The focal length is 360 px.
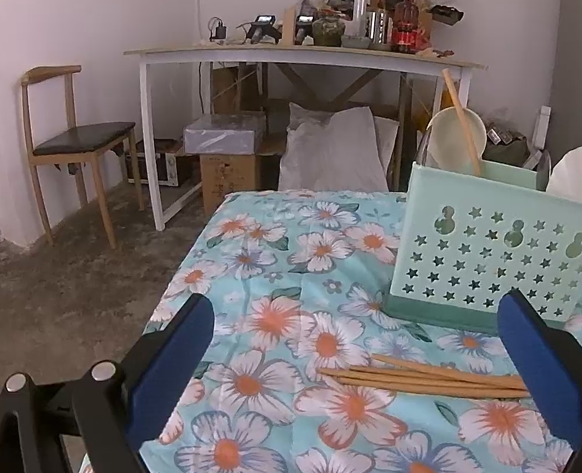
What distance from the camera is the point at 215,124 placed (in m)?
1.394

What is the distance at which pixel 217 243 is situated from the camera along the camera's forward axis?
1.402 ft

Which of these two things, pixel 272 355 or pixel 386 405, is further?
pixel 272 355

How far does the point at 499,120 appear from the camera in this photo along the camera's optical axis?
6.394ft

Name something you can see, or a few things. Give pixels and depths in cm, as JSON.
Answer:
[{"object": "mint utensil basket", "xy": [501, 253], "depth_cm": 25.1}]

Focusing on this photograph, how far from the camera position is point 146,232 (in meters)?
1.422

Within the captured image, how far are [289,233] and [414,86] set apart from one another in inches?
75.69

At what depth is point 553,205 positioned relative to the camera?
217 millimetres

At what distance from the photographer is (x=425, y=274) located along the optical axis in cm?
28.4

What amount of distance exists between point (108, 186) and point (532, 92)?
8.706ft

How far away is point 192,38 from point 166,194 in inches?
49.26

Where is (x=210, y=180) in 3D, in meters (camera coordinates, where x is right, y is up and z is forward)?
(-0.327, 0.216, 1.405)

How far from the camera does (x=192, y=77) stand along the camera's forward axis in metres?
2.214

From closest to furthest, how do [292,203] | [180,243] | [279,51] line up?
[292,203], [279,51], [180,243]

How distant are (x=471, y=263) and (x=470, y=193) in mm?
62

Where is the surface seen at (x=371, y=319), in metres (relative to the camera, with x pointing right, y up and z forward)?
(0.065, -0.070, 0.290)

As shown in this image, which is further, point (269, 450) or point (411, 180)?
point (411, 180)

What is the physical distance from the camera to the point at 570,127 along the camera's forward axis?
155.5 centimetres
